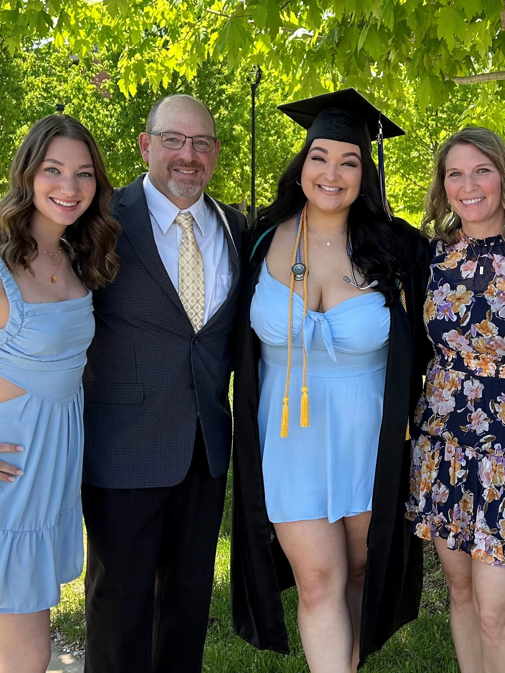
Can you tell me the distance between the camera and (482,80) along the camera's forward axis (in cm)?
538

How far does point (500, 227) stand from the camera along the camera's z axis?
3.22 m

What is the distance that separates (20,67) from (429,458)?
2607 cm

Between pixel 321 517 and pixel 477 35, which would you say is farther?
pixel 477 35

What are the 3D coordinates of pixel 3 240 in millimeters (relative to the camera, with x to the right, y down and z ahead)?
(-719, -283, 2869)

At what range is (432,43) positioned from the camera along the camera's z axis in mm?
4768

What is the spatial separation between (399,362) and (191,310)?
728 millimetres

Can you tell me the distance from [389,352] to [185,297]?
28.2 inches

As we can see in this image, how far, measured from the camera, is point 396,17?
417cm

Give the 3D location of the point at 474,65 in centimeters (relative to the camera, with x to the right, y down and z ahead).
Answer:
(158, -194, 668)

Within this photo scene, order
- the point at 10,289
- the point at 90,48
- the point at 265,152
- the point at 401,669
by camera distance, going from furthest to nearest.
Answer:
the point at 265,152 > the point at 90,48 > the point at 401,669 > the point at 10,289

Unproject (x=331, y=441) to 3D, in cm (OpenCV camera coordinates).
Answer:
(27, 36, 331)

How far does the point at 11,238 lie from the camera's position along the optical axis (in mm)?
2870

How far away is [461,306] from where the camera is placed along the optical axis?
10.4 feet

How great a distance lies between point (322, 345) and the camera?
327 centimetres

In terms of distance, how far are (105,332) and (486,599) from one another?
1516mm

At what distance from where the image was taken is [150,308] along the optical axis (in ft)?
10.5

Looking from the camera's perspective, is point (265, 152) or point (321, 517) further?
point (265, 152)

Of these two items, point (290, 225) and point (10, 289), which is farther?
point (290, 225)

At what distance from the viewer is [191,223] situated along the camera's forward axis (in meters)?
3.32

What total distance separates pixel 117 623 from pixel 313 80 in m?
3.01

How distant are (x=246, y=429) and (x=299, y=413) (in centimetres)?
23

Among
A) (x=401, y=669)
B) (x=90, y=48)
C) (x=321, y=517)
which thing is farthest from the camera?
(x=90, y=48)
